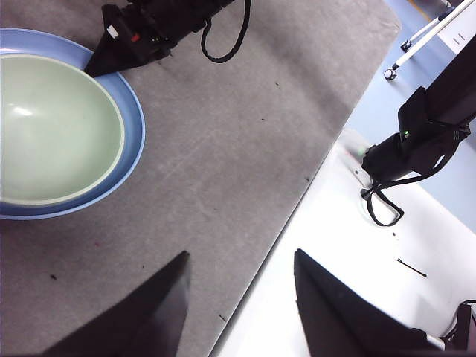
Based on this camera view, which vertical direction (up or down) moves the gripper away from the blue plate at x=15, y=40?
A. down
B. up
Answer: A. down
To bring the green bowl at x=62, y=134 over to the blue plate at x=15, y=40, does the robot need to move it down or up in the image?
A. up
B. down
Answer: A. up
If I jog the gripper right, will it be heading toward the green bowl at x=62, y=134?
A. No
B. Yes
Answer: A. No
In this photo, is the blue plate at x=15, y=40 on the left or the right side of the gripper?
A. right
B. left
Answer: B. left
